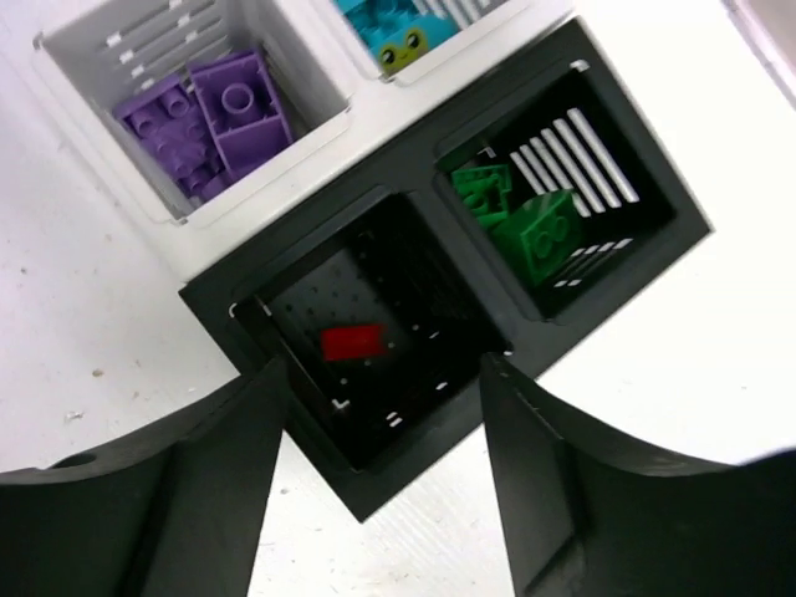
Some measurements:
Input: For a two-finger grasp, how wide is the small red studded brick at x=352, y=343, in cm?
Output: Approx. 1.9 centimetres
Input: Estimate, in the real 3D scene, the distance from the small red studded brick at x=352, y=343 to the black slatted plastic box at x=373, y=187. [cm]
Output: Approx. 12.2 centimetres
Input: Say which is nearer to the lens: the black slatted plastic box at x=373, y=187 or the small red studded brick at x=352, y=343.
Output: The black slatted plastic box
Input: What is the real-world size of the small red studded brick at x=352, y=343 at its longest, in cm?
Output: Approx. 3.5 centimetres
